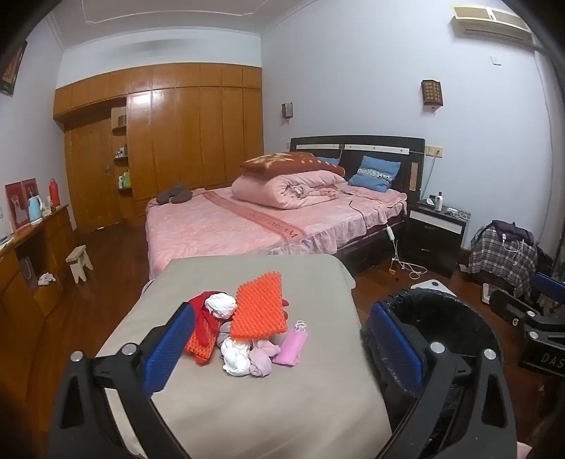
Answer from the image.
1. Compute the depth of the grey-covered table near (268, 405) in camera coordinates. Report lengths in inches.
10.1 inches
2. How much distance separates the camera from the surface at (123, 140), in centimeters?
237.6 centimeters
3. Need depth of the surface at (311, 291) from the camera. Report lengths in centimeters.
53.2 centimeters
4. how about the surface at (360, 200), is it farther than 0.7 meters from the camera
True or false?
true
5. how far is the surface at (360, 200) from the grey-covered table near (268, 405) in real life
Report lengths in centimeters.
158.0 centimeters
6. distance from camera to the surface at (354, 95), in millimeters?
1901 millimeters
